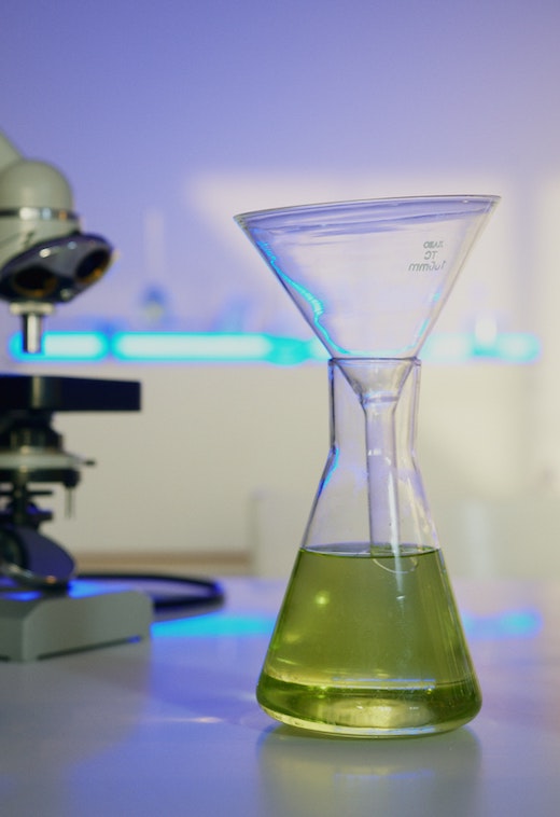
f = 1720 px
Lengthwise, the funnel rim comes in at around 3.9 inches.
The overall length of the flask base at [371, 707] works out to 3.3 inches.
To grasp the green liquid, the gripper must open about 3.0 inches.
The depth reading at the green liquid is 25.7 inches.
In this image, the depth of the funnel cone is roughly 25.8 inches.
